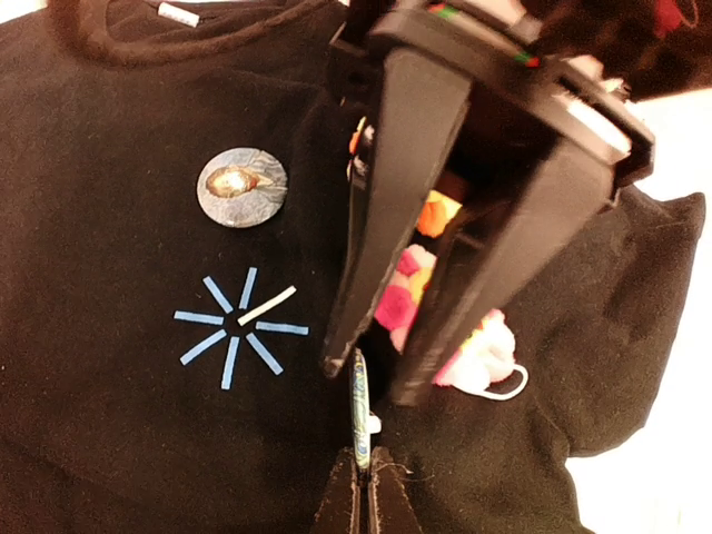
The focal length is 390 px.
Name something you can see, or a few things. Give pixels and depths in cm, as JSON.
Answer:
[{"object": "collar", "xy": [167, 45], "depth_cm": 19.9}, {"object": "brooch", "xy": [359, 406], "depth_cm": 9.5}]

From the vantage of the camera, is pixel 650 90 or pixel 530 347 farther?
pixel 530 347

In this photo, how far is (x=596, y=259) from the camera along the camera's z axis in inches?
7.77

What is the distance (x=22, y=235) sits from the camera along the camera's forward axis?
14.5 cm

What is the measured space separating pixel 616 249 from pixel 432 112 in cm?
19.2

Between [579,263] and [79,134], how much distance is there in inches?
11.17

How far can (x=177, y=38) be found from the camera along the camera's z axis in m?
0.20

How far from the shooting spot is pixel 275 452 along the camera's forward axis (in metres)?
0.14

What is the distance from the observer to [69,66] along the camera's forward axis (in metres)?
0.18

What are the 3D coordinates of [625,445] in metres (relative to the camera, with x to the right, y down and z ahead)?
(0.149, 0.098, 0.166)

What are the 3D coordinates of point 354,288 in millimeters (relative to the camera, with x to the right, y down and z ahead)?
(-1, 5, 86)

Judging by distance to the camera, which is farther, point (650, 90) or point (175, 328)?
point (175, 328)

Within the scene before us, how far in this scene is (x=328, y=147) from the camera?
0.18 meters

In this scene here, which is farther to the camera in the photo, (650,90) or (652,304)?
(652,304)

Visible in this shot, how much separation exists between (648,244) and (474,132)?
201mm

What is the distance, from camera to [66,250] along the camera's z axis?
148 mm

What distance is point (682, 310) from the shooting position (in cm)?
19.8

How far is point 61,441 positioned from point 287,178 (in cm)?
15.5
